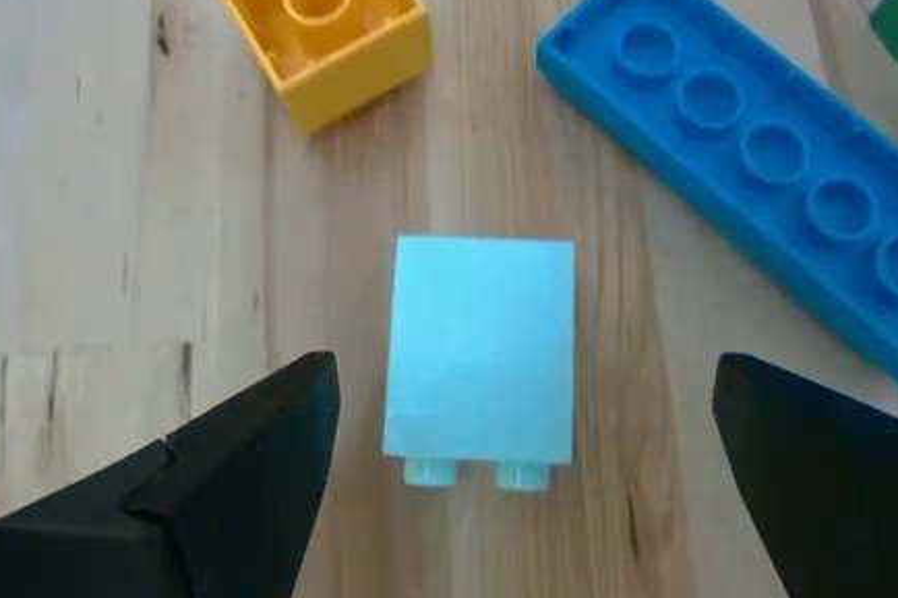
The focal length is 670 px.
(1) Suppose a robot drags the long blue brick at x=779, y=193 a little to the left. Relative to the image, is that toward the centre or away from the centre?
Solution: toward the centre
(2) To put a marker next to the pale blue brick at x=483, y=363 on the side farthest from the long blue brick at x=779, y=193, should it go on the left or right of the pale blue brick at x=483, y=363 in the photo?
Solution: left
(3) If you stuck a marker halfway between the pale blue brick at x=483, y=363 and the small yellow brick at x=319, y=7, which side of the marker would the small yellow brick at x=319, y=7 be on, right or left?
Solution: left
